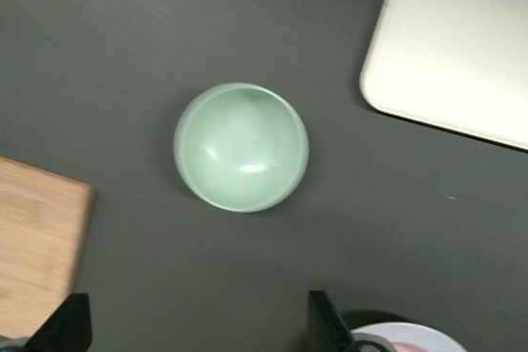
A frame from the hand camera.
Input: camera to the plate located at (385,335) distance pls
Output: 450 mm.
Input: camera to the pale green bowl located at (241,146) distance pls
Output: 438 mm.
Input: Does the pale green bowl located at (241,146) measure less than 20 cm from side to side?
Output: Yes.
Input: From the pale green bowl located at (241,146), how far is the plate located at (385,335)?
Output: 289 mm.
